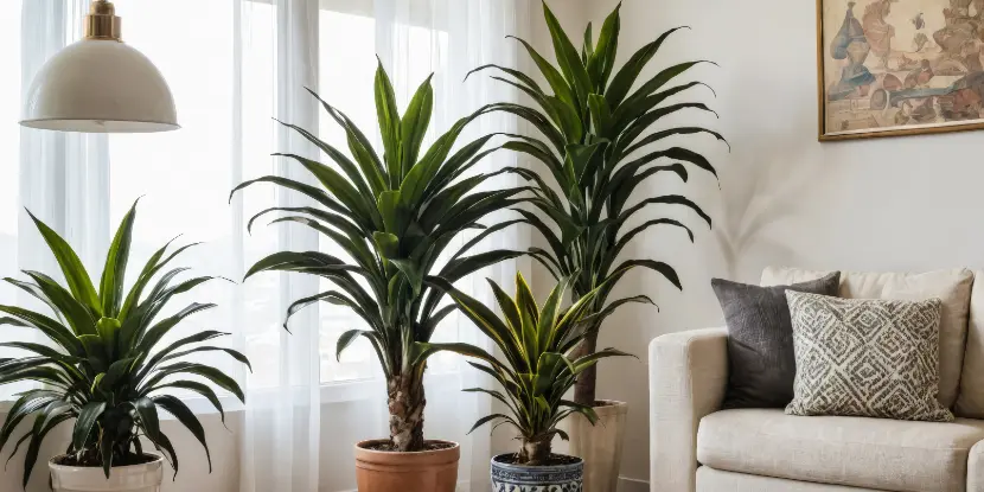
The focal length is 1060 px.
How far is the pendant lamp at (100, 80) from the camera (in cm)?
250.6
